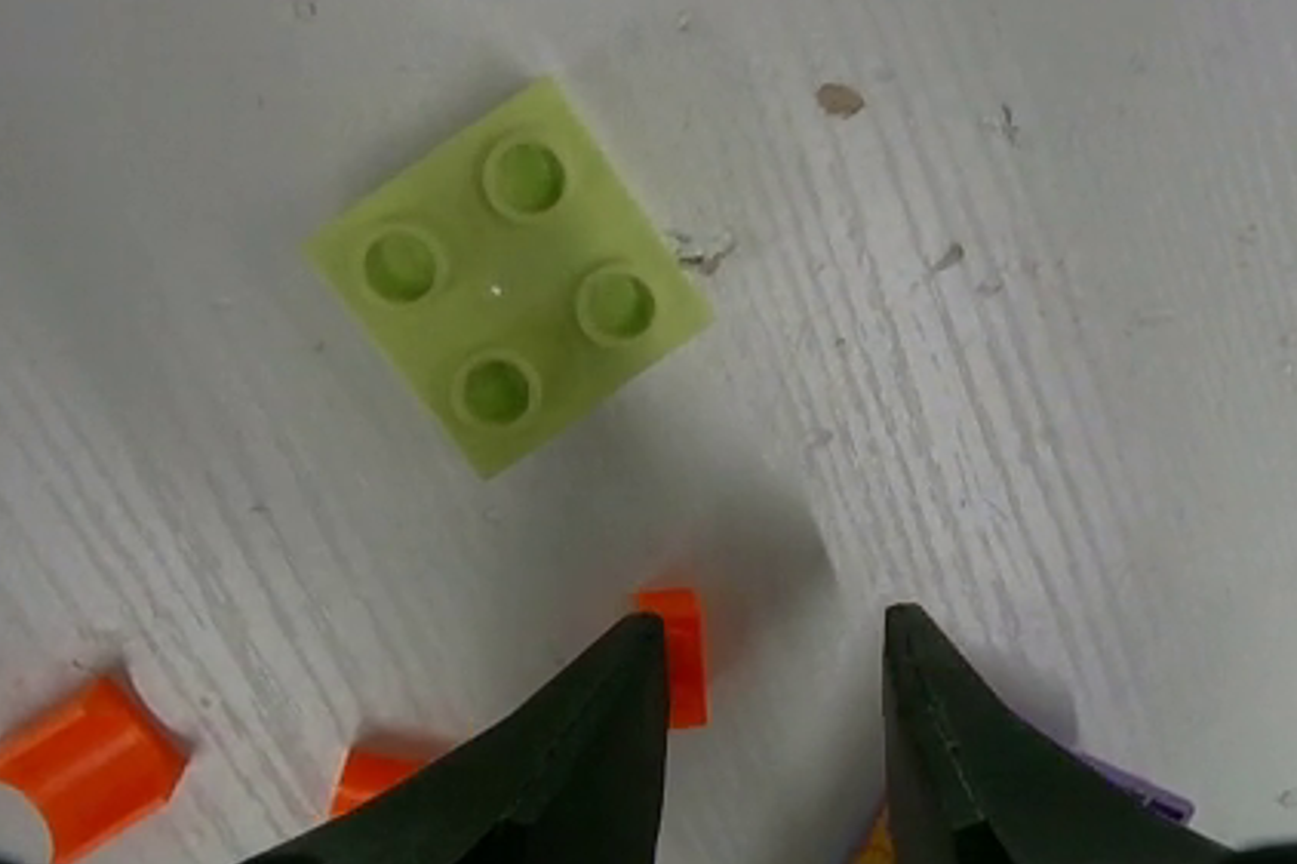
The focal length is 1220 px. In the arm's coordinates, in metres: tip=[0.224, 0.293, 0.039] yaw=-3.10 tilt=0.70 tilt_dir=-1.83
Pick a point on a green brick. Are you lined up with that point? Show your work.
Green brick: pixel (508, 272)
Going straight down, the gripper lands at: (751, 599)
Gap right in the picture ≈ -0.029 m
Gap up in the picture ≈ 0.044 m
Picture right, in the arm's axes = (cos(yaw), sin(yaw)) = (cos(-3.10), sin(-3.10)) = (-0.999, -0.042)
Picture up, in the arm's axes = (-sin(yaw), cos(yaw)) = (0.042, -0.999)
Move = gap right · picture right + gap up · picture up = -0.029 · (-0.999, -0.042) + 0.044 · (0.042, -0.999) = (0.031, -0.043) m
New position = tip + move = (0.224, 0.293) + (0.031, -0.043) = (0.255, 0.250) m
Length of the move = √(0.031² + (-0.043)²) = 0.053 m
Lined up (within 0.02 m)? 0.053 ≥ 0.02, so no
